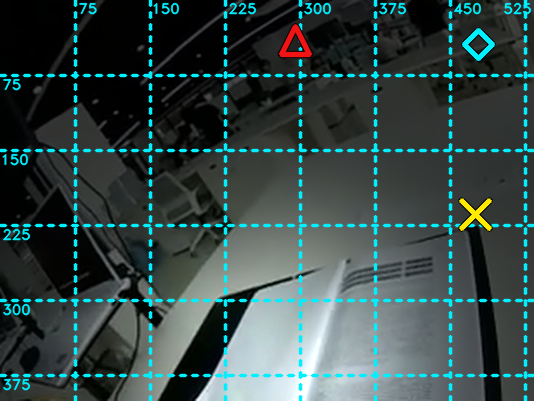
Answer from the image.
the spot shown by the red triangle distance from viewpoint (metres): 5.60
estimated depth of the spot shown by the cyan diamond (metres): 2.03
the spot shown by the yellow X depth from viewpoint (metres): 0.47
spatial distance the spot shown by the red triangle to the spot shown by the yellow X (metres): 5.78
